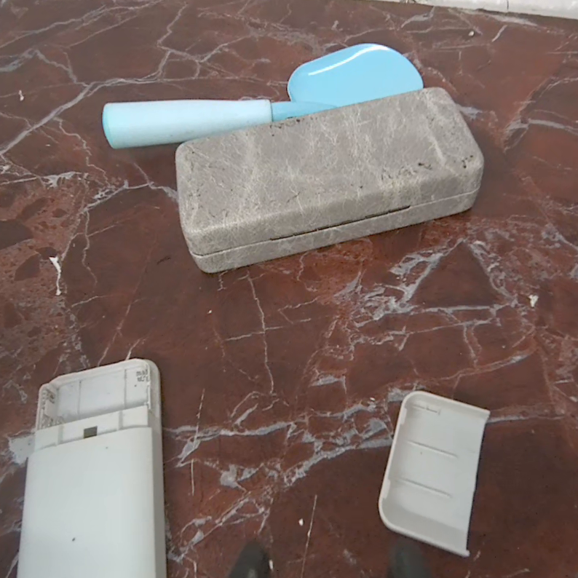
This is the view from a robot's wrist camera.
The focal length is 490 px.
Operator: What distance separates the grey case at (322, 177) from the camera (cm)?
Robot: Roughly 25.6 centimetres
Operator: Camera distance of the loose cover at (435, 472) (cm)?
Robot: Roughly 20.5 centimetres
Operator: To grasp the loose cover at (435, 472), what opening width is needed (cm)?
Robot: Roughly 3.9 centimetres
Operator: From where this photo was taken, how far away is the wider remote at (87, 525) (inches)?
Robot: Roughly 7.6 inches
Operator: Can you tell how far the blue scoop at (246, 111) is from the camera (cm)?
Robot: Roughly 31.3 centimetres
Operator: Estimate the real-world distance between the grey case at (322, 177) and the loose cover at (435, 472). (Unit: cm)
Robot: Roughly 14.3 centimetres
